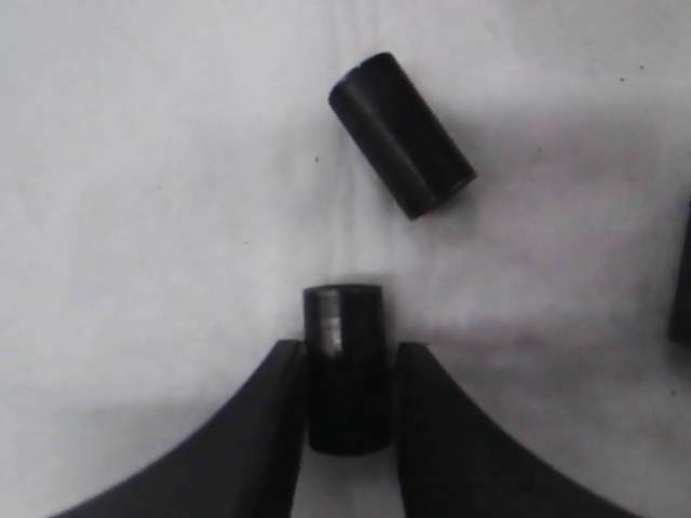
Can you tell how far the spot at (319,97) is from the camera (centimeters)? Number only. 12.4
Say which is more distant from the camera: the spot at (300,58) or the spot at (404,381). spot at (300,58)
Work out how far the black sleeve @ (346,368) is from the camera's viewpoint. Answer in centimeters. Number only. 10.9
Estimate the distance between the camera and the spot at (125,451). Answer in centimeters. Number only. 12.6
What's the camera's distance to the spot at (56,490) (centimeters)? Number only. 12.7
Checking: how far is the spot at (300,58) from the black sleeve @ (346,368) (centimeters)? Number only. 7.1
